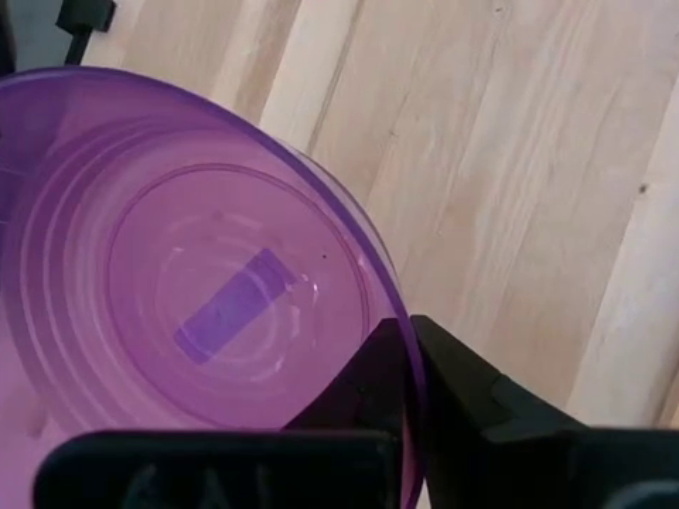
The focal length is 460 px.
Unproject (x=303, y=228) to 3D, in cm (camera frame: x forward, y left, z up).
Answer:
(12.4, 1.0, 0.7)

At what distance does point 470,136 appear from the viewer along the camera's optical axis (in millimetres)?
268

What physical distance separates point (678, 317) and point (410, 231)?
143 millimetres

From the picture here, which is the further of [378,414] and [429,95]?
[429,95]

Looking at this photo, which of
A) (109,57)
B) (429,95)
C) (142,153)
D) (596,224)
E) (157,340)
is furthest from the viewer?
(109,57)

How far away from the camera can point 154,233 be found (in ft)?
0.424

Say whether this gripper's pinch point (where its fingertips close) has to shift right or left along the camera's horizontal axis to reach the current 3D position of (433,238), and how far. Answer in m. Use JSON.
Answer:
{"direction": "right", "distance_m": 0.041}

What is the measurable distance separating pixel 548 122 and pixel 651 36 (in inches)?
2.69

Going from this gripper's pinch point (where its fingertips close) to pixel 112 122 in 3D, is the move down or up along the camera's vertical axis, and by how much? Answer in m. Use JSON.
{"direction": "up", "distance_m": 0.049}

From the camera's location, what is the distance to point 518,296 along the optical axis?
0.806ft

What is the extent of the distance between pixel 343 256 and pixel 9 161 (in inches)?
3.17

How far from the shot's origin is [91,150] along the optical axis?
4.35 inches

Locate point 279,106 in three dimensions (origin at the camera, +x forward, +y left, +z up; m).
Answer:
(0.321, 0.042, 0.103)

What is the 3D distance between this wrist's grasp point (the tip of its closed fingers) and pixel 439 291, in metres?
0.160

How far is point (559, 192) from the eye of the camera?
0.805ft

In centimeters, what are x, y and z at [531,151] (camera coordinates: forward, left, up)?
(25.4, -10.8, 5.8)

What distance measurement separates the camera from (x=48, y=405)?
129mm

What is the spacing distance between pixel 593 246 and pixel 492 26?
0.145 metres

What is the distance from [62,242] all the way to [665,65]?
28.7cm

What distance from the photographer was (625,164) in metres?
0.235

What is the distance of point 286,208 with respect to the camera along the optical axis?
0.123 meters

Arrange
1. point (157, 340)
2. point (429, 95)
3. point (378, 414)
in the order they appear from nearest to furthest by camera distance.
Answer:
point (378, 414) → point (157, 340) → point (429, 95)

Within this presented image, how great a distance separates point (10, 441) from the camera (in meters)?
0.121

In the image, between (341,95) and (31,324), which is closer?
(31,324)

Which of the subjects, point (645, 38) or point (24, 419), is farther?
point (645, 38)

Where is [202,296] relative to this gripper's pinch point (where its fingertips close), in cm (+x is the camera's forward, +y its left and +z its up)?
(2.6, 5.4, 0.7)

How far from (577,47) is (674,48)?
47mm
